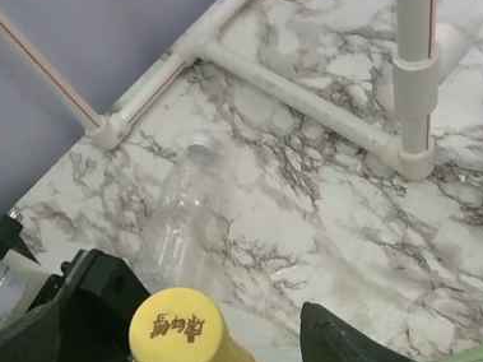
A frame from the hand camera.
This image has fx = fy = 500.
How much space is there between your fingertips and the yellow cap (millimeters)? Leave out the unit.
5

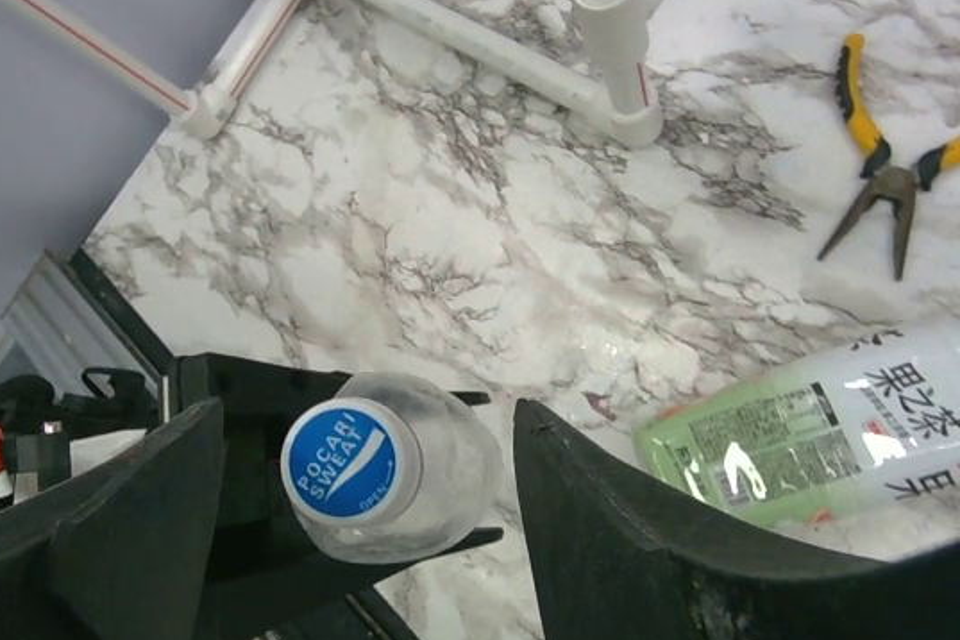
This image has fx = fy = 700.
How much space is there between your fingertips and the yellow-handled pliers (millimeters)? Leave out the unit.
423

